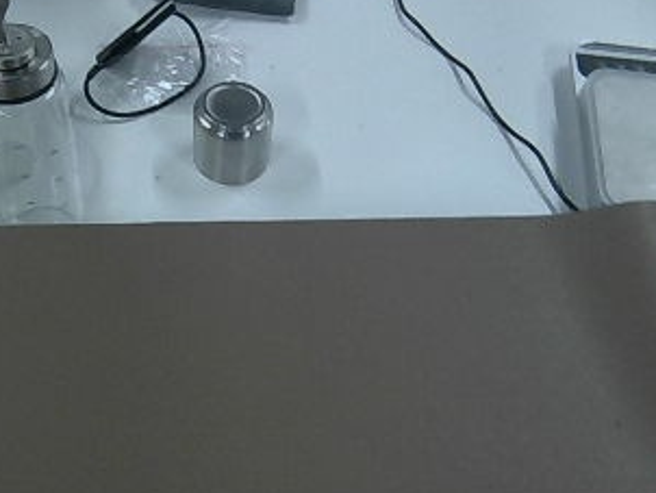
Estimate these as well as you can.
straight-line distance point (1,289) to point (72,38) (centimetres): 34
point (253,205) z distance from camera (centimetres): 72
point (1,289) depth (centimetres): 53
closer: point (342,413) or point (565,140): point (342,413)
